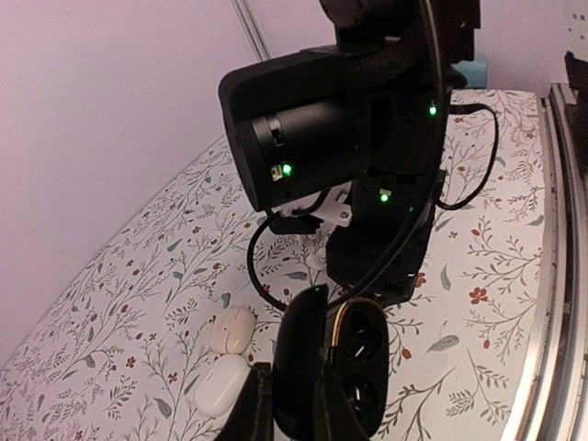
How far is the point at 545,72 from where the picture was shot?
1.474 feet

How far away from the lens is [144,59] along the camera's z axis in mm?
584

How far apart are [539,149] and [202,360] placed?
20.22 inches

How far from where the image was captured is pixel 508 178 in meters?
0.330

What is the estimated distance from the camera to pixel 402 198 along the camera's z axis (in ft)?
0.581

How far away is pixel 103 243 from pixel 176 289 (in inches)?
12.23

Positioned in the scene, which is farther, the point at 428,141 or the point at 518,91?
the point at 518,91

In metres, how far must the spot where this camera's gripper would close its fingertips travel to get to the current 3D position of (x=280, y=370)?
0.014

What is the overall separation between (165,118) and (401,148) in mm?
640

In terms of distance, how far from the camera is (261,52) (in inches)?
32.12

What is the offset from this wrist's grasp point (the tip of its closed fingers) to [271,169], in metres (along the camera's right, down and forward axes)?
(-0.009, -0.071, 0.035)

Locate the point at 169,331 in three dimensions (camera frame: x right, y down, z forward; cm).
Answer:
(-15.0, 14.1, 34.9)

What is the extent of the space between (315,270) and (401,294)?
5.83 inches

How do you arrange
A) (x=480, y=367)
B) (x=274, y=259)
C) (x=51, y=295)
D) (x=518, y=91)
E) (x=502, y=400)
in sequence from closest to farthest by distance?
(x=502, y=400)
(x=480, y=367)
(x=274, y=259)
(x=518, y=91)
(x=51, y=295)

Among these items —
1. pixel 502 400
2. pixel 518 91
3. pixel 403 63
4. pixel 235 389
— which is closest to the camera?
pixel 403 63

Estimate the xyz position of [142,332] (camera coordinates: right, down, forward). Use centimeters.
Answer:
(-19.6, 15.2, 36.2)

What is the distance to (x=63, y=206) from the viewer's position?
0.511 meters

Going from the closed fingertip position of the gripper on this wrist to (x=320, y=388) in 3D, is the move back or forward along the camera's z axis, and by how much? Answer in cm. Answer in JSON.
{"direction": "back", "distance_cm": 1.9}

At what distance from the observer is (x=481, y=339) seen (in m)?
0.215

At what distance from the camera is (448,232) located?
311 mm

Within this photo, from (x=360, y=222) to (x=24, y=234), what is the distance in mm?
611

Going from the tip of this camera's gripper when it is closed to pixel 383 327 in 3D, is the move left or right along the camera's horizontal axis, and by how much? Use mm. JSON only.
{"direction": "right", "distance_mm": 34}

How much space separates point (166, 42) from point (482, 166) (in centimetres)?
69.0

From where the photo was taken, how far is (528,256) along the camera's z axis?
24.8cm

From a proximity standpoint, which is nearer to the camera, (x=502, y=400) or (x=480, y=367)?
(x=502, y=400)

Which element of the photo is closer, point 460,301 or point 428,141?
point 428,141

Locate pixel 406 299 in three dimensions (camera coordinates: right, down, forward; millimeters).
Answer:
(82, 59, 208)
